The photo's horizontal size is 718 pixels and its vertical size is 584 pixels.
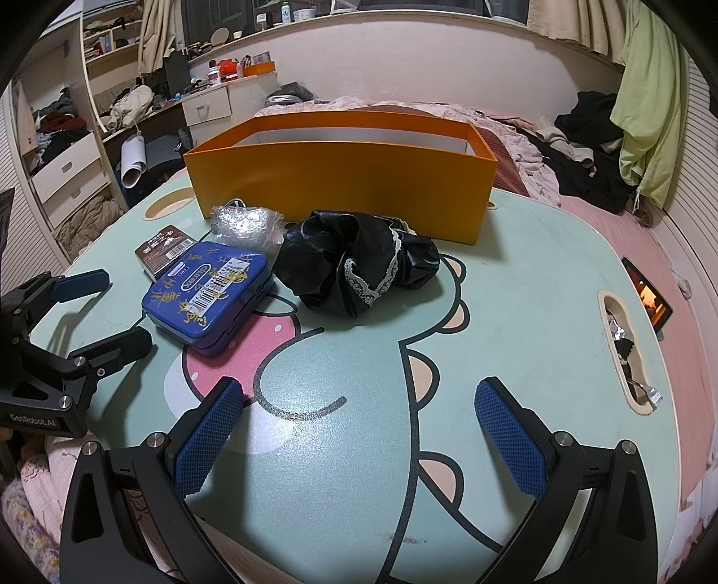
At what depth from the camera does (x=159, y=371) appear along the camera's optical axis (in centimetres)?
11.7

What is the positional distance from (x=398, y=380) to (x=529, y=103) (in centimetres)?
142.2

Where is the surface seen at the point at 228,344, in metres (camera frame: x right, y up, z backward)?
(-0.067, -0.022, -0.131)

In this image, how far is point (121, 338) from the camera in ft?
0.33

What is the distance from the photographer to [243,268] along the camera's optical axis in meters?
0.14

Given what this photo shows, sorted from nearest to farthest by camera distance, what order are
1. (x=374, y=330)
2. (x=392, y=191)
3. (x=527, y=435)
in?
(x=527, y=435) → (x=374, y=330) → (x=392, y=191)

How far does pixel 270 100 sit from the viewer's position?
1.12 meters

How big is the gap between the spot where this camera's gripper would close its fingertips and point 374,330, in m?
0.03

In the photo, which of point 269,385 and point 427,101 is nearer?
point 269,385

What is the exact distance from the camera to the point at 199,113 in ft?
3.35

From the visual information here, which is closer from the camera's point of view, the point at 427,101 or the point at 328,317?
the point at 328,317

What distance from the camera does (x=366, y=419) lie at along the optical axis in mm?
106

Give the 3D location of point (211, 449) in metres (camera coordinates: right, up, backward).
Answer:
(-0.049, -0.050, -0.074)

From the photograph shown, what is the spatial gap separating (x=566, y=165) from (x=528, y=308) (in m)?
0.97

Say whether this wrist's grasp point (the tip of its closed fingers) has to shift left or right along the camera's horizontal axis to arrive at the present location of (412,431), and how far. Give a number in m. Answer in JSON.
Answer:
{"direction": "right", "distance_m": 0.021}

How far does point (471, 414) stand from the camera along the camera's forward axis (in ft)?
0.35

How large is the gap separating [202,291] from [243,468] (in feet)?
0.29

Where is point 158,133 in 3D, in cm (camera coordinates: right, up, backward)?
(-133.6, 112.3, -122.8)

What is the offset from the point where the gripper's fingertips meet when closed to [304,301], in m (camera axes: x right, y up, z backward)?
(-0.028, 0.036, -0.009)

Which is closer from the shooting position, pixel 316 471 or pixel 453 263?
pixel 316 471

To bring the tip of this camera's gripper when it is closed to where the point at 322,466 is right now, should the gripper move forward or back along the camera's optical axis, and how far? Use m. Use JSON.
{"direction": "back", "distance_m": 0.037}

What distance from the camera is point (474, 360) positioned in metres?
0.12

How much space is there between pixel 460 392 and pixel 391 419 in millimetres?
34

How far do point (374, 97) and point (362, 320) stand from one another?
142.8 centimetres

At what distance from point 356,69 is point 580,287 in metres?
1.44

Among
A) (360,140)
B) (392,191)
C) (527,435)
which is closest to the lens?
(527,435)

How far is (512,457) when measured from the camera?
70 mm
